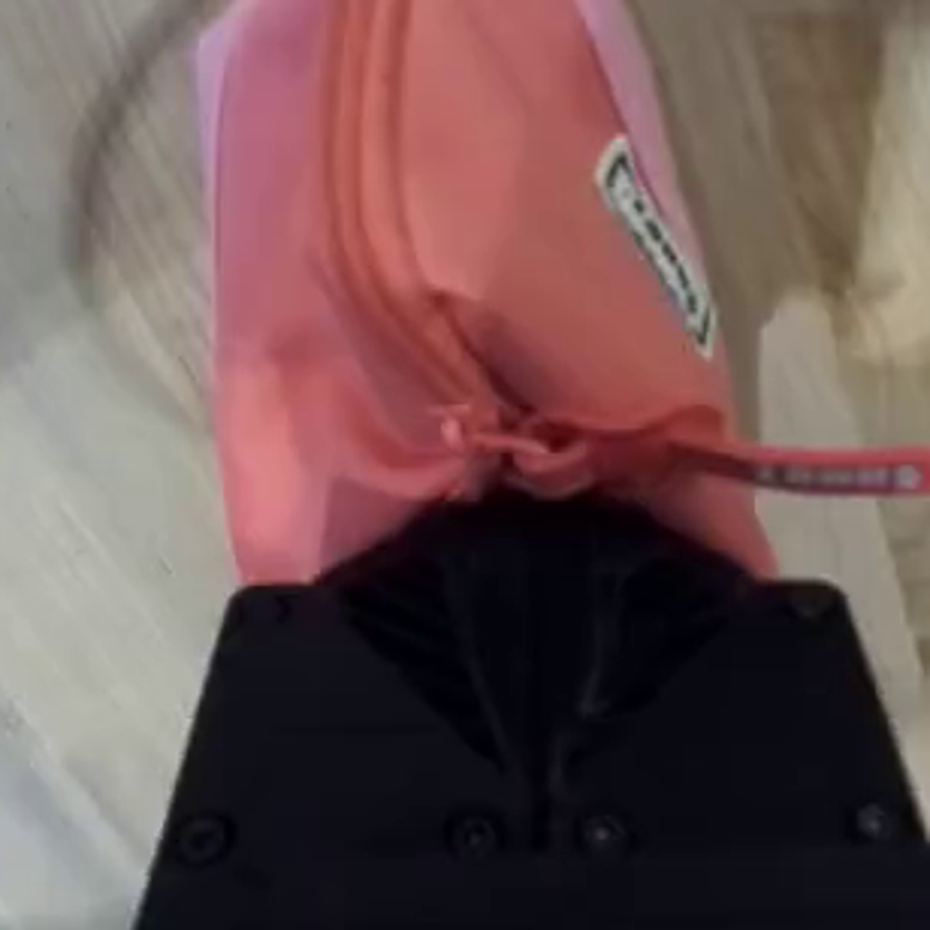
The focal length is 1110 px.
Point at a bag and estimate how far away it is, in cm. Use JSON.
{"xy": [424, 224], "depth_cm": 16.9}
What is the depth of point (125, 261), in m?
0.233
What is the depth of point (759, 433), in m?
0.242
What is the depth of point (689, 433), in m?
0.178
